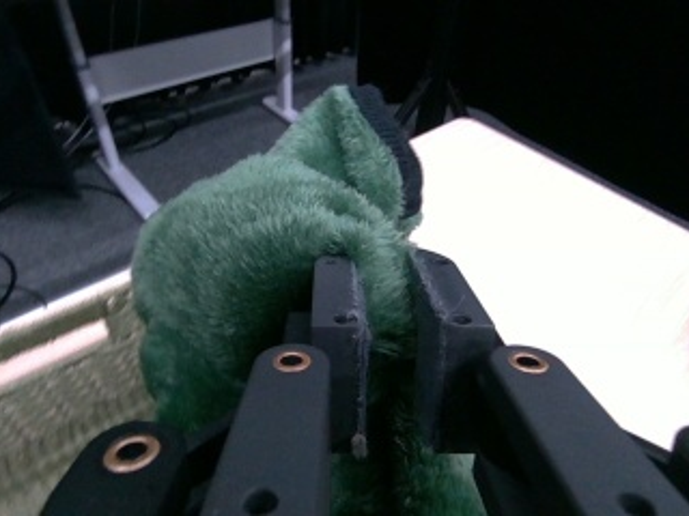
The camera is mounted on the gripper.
### how far is the point at (380, 160) from the point at (186, 149) in real life
It's about 1.788 m.

### distance camera the point at (399, 360)
Estimated at 0.099 m.

### Compare the point at (341, 420) with the point at (380, 160): which one is closer to the camera?
The point at (341, 420) is nearer the lens.

### I'd like to know which is nearer the camera: the point at (186, 149) or the point at (87, 433).
The closer one is the point at (87, 433).

### Say how much deeper the point at (621, 323) sits than the point at (461, 336).
By about 0.404 m.

### How distant is the point at (341, 420) from the point at (87, 433)?
It comes to 0.354 m.

